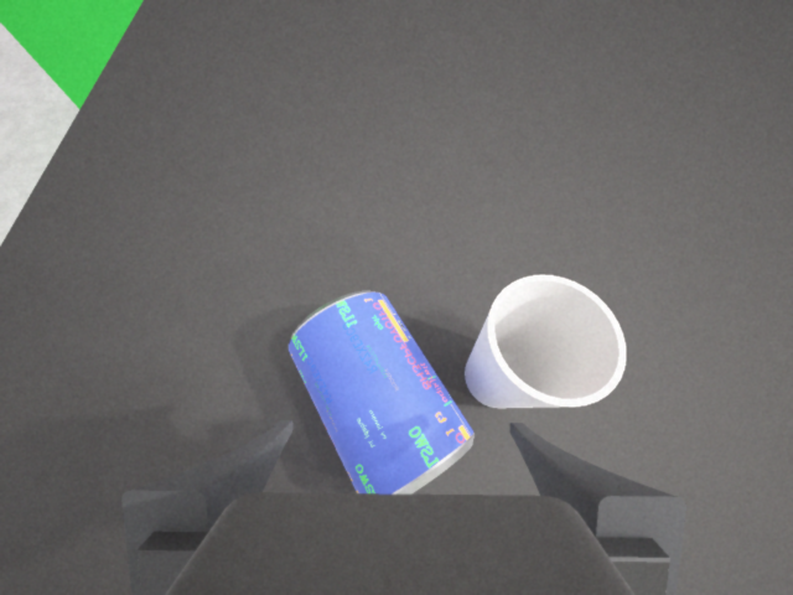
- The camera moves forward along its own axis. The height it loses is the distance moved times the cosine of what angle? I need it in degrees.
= 25
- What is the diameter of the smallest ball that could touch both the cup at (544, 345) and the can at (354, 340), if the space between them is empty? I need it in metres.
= 0.02
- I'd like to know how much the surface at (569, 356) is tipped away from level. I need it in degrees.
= 84
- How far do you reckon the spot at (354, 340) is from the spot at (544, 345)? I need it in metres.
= 0.12
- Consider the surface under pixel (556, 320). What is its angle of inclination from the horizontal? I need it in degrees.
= 84
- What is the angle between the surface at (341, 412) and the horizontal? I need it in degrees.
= 40
